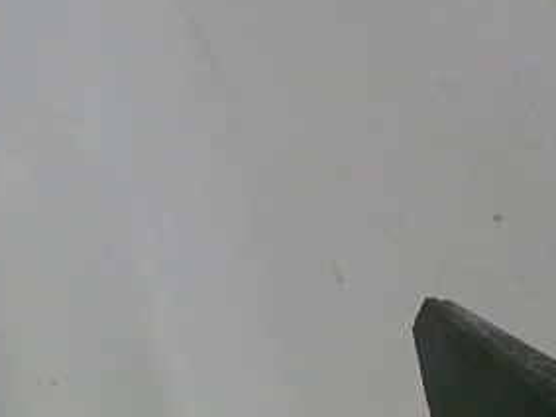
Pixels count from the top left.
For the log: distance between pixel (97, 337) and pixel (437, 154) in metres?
~0.221 m
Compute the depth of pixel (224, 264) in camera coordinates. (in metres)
~0.388 m
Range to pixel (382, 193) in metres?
~0.431 m
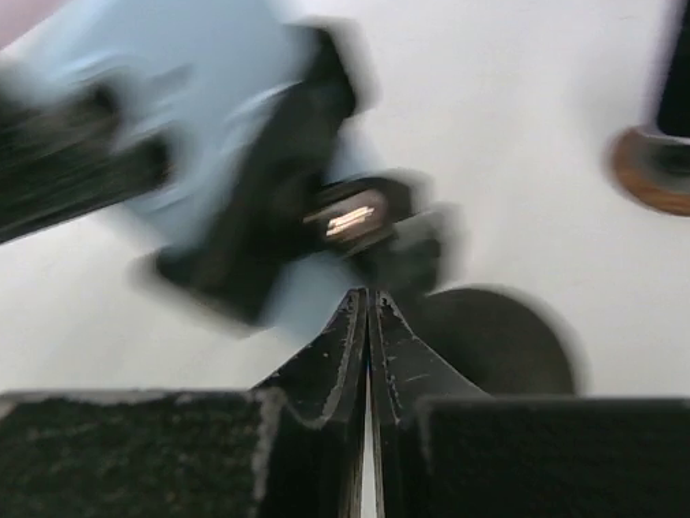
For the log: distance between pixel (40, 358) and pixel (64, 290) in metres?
~0.055 m
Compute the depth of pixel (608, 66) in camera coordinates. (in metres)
~0.453 m
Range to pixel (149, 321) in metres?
~0.365 m
